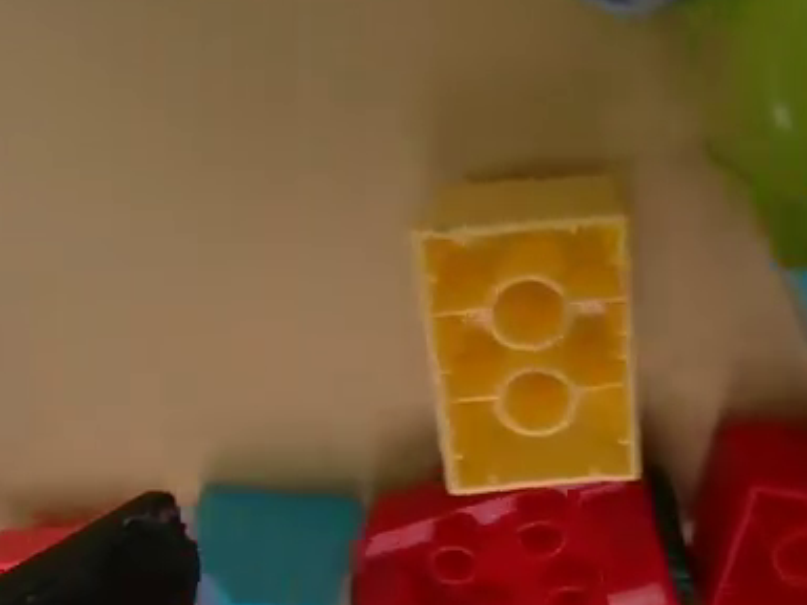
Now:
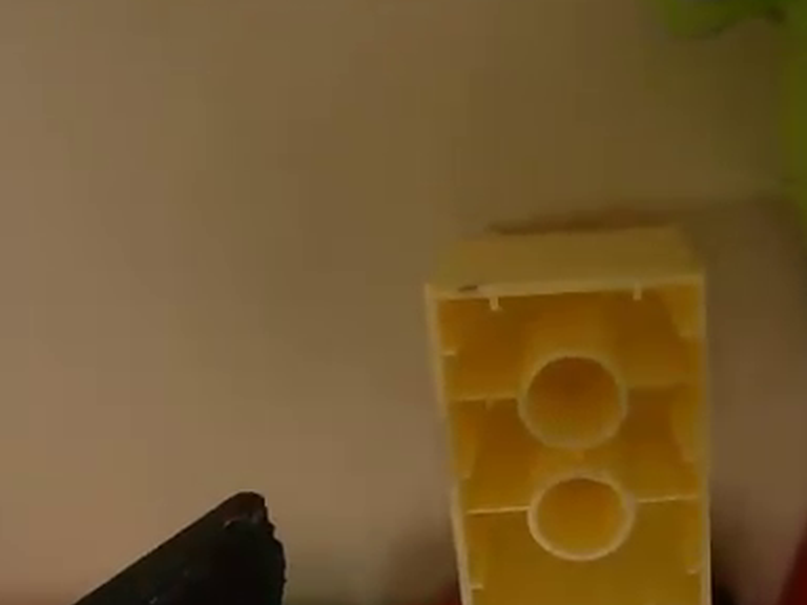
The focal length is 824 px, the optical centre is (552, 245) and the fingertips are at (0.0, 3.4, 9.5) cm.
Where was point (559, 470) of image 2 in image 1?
[519, 367]
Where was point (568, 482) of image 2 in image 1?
[526, 375]
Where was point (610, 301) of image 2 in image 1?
[554, 236]
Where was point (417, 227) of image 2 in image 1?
[403, 178]
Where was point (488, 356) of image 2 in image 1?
[462, 280]
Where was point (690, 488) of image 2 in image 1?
[620, 379]
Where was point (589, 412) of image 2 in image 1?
[541, 322]
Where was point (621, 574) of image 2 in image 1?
[569, 445]
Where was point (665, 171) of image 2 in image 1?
[604, 126]
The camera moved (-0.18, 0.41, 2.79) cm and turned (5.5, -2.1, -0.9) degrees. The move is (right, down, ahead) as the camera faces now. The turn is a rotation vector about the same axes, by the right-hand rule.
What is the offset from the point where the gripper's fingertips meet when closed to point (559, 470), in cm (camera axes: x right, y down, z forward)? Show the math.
In image 1: (519, 367)
Lens distortion: small
With the camera's turn undone = (519, 367) rotated by (-5.5, 2.1, 0.9) degrees = (546, 449)
Shift in y = 449 - 470 = -21 px
Pixels from centre = 449 - 245 = 204 px
Depth = (focal length * move down - pixels from centre * move ahead) / shift = (824 * 0.41 - 204 * 2.79) / (-21) = (337.84 - 569.16) / (-21) = -231.32 / (-21) = 11.0 cm
Right of the camera = (x - centre x) * depth / focal length = (559 - 552) * 11.0 / 824 = 0.1 cm
Down from the camera = (y - centre y) * depth / focal length = (470 - 245) * 11.0 / 824 = 3.0 cm
Offset = (right, down, depth) - fingertips = (0.1, 3.0, 11.0) - (0.0, 3.4, 9.5) = (0.1, -0.4, 1.5) cm
Would the fingertips close on that exact spot? no
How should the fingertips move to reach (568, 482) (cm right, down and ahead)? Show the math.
In image 1: (526, 375)
Lens distortion: small
With the camera's turn undone = (526, 375) rotated by (-5.5, 2.1, 0.9) degrees = (553, 457)
Shift in y = 457 - 482 = -25 px
Pixels from centre = 457 - 245 = 212 px
Depth = (focal length * move down - pixels from centre * move ahead) / shift = (824 * 0.41 - 212 * 2.79) / (-25) = (337.84 - 591.48) / (-25) = -253.64 / (-25) = 10.1 cm
Right of the camera = (x - centre x) * depth / focal length = (568 - 552) * 10.1 / 824 = 0.2 cm
Down from the camera = (y - centre y) * depth / focal length = (482 - 245) * 10.1 / 824 = 2.9 cm
Offset = (right, down, depth) - fingertips = (0.2, 2.9, 10.1) - (0.0, 3.4, 9.5) = (0.2, -0.5, 0.6) cm
Would the fingertips close on that exact spot? maybe
